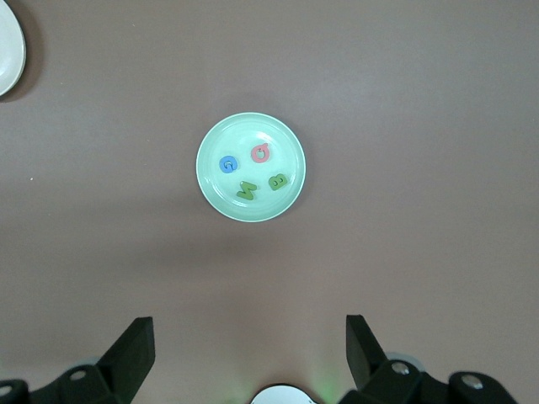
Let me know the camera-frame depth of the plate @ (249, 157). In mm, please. Roughly 606 mm from the viewpoint.
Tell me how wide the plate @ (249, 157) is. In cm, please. Around 19.7 cm, I'd say.
